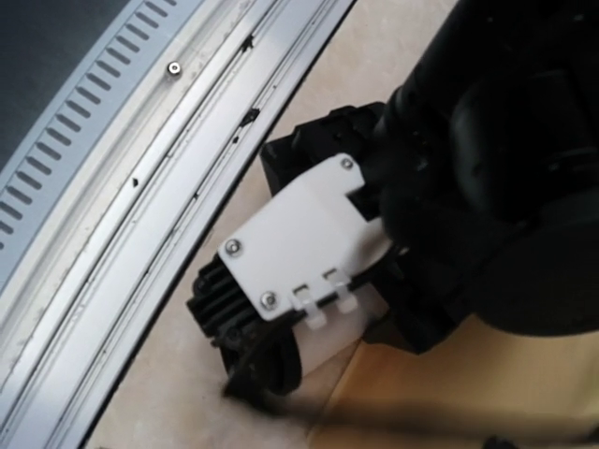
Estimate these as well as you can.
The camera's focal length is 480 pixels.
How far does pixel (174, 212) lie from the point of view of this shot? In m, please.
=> 0.302 metres
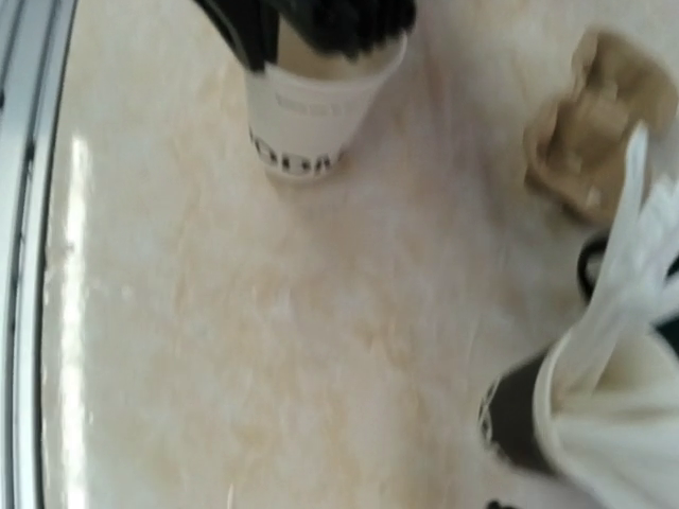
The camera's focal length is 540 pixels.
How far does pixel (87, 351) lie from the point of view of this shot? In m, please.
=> 0.305 metres
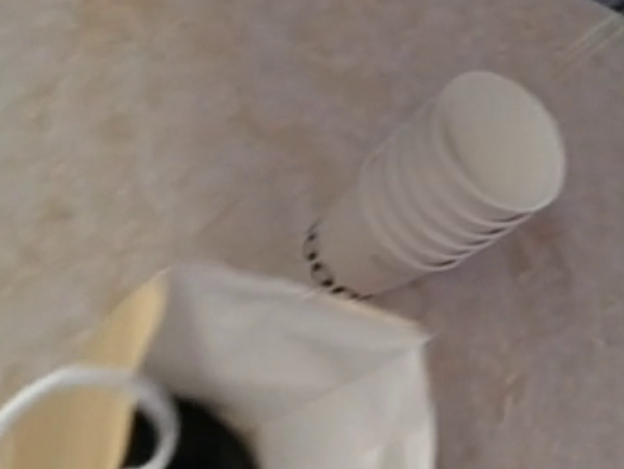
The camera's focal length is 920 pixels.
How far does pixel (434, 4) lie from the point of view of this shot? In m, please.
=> 0.818 metres
